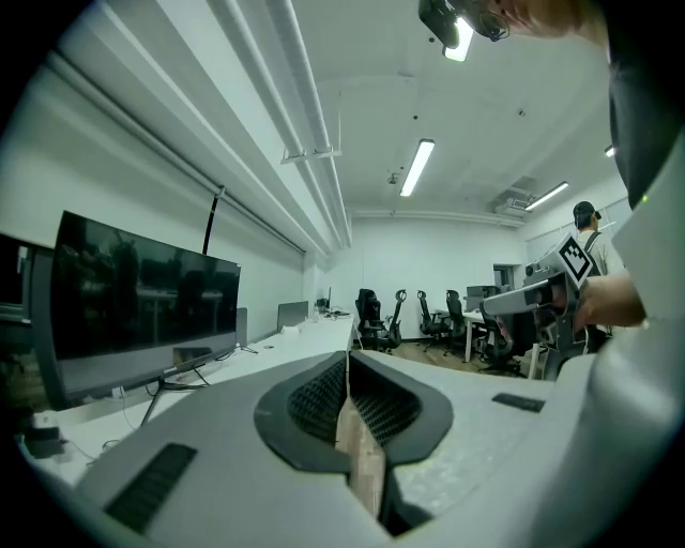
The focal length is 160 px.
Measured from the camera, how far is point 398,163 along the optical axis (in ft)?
8.06

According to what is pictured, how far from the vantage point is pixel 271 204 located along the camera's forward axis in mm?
1282

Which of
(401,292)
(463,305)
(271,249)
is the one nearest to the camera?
(271,249)

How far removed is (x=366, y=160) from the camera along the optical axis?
2.41 m

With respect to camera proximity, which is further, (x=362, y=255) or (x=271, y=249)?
(x=362, y=255)

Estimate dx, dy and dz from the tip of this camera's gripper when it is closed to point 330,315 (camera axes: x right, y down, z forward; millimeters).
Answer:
(-203, 577, 2199)

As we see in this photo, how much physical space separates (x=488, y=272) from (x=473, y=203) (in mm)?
1817

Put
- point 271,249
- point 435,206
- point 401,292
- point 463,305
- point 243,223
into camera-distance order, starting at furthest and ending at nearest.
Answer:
1. point 435,206
2. point 463,305
3. point 401,292
4. point 271,249
5. point 243,223

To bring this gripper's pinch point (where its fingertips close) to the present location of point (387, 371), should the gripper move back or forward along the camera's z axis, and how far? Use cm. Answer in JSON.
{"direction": "back", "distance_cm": 3.7}

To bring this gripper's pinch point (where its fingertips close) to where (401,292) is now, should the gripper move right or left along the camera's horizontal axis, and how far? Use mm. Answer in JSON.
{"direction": "right", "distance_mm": 853}

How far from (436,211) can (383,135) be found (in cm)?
204.2

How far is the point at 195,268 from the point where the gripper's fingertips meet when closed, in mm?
575

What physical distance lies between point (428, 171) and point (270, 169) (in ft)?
9.54

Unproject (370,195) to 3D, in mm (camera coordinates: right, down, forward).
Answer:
(617, -1739, 3417)

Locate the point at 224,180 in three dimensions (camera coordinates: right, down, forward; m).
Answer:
(-0.789, -0.609, 0.840)

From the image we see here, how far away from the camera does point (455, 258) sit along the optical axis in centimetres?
328.9

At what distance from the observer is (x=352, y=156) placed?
2.34 meters

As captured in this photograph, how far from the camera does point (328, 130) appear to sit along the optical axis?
1.82 metres

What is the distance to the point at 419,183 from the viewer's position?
2.96 metres

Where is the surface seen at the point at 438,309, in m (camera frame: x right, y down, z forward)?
(1.986, 0.792, 3.061)

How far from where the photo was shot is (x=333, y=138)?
1970 millimetres

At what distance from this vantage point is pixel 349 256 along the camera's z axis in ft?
11.46

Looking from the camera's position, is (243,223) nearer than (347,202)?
Yes

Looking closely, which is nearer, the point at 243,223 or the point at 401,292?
the point at 243,223

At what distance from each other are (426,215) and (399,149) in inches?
64.74

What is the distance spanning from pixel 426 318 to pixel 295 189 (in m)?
2.96

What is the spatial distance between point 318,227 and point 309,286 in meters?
0.94
